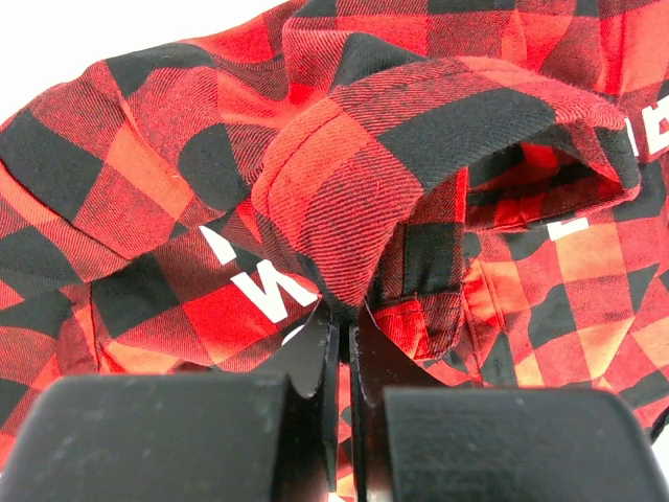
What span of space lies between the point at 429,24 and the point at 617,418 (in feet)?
0.569

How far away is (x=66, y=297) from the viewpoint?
0.222 m

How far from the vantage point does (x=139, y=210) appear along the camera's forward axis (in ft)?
0.567

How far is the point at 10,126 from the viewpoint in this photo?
16.4cm

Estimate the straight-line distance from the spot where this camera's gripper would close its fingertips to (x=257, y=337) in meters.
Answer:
0.090

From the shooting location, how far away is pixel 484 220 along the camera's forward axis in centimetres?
23.9

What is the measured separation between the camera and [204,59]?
0.507 feet

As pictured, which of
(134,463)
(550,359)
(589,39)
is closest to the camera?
(134,463)

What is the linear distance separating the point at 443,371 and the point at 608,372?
0.533 feet

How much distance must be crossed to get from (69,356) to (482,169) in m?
0.256

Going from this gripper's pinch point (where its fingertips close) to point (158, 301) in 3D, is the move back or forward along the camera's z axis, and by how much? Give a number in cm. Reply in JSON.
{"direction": "forward", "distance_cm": 7.0}

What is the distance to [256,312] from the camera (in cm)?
23.0

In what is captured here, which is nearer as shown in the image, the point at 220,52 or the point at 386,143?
the point at 386,143

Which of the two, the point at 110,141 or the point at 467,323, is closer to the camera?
the point at 110,141

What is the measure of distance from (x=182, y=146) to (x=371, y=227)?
0.082 meters

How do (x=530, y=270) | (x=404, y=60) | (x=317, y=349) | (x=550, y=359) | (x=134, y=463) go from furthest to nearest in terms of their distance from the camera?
(x=550, y=359), (x=530, y=270), (x=404, y=60), (x=317, y=349), (x=134, y=463)

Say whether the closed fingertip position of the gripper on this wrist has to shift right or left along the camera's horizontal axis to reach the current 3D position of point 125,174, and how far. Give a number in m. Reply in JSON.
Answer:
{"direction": "left", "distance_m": 0.088}

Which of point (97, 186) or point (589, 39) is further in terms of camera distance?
point (589, 39)

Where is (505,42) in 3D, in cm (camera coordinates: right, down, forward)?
(7.5, -9.5, 18.3)

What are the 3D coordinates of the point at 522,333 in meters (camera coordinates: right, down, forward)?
(0.128, 0.057, 0.285)

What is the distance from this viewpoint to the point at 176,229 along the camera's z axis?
0.596 ft

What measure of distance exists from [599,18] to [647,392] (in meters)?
0.318

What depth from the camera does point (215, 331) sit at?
219 millimetres

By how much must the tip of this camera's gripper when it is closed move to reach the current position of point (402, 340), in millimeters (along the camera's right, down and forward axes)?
(22, 13, 1)

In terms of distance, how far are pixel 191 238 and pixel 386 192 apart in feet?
0.538

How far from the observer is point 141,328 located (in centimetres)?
21.3

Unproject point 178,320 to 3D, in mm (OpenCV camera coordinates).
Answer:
(-86, 37, 217)
